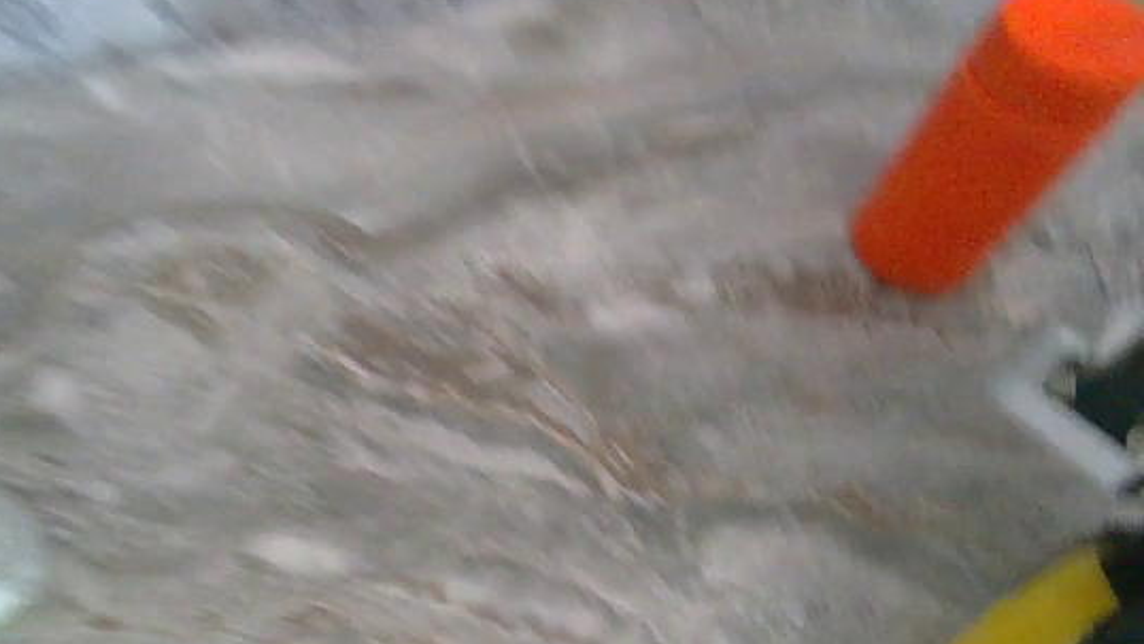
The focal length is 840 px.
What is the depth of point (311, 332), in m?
0.32
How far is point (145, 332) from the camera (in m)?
0.32
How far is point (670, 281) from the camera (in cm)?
34.0
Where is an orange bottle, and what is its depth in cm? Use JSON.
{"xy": [1051, 71], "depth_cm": 25.0}
